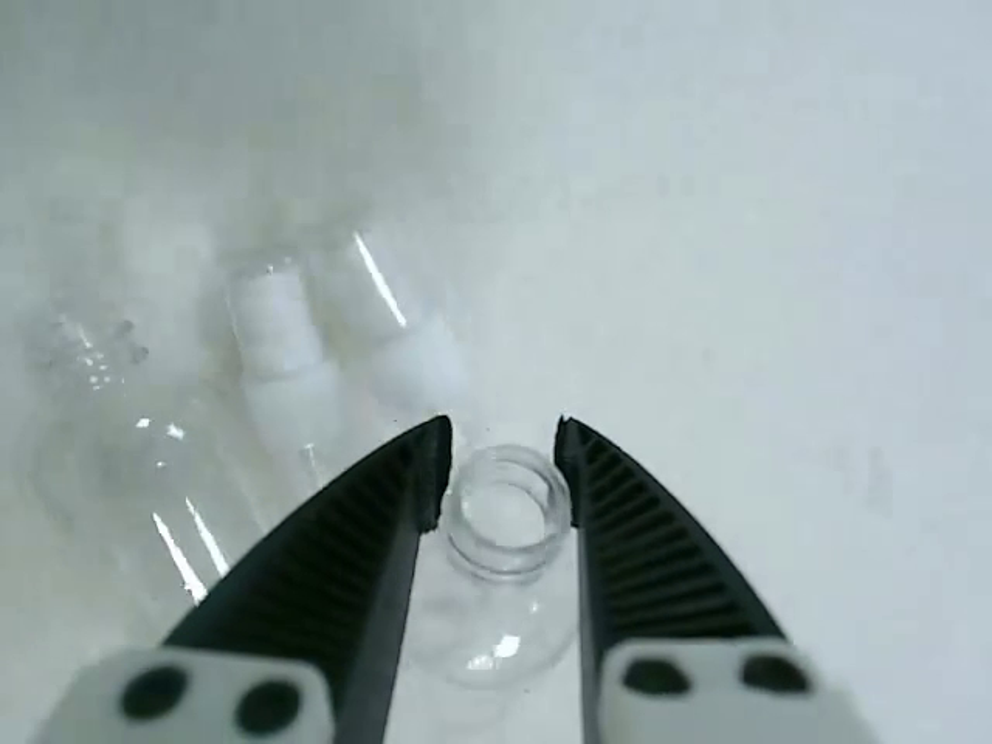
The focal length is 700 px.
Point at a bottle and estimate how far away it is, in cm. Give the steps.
Pixel: (132, 471)
Opposite edges: (53, 523), (199, 400)
Apparent span = √((199 − 53)² + (523 − 400)²) = 191 px
Actual span ≈ 4.7 cm
Distance = focal length × actual span ÷ apparent span = 700 × 4.7 ÷ 191 = 17.2 cm
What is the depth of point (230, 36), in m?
0.147
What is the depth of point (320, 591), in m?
0.092
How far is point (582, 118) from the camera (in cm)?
16.6
